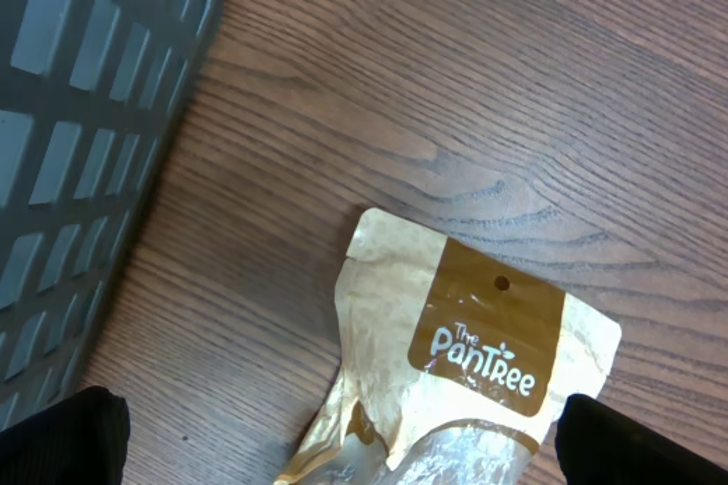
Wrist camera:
Could you work out the full three-part move from my fingertips to the grey plastic basket located at (38, 84)? Use mm. A rough figure will do. Positive means right and down and forward.
(-73, -61, 46)
Would a 210 millimeters advance of the TCP along its approach vector fall short of the brown Pantree pouch located at (473, 344)?
No
Find the left/right offset of the brown Pantree pouch located at (473, 344) relative to the tips of the gripper. Use mm. A rough figure will do. Use signs: + is right.
64
